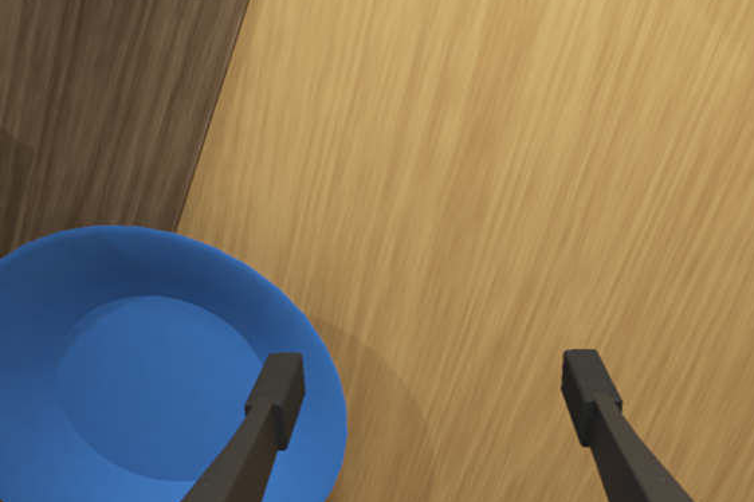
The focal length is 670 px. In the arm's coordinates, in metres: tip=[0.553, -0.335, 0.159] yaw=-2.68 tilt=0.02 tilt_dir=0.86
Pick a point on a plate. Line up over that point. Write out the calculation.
Plate: at (148, 385)
Where the gripper would land: (435, 248)
Error right in the picture ≈ -0.129 m
Error up in the picture ≈ -0.062 m
Picture right, in the arm's axes = (cos(yaw), sin(yaw)) = (cos(-2.68), sin(-2.68)) = (-0.895, -0.445)
Picture up, in the arm's axes = (-sin(yaw), cos(yaw)) = (0.445, -0.895)
Move = error right · picture right + error up · picture up = -0.129 · (-0.895, -0.445) + (-0.062) · (0.445, -0.895) = (0.088, 0.113) m
Target = tip + move = (0.553, -0.335) + (0.088, 0.113) = (0.641, -0.222) m
Length of the move = √(0.088² + 0.113²) = 0.143 m
Lined up to begin with (within 0.02 m)? 0.143 ≥ 0.02, so no
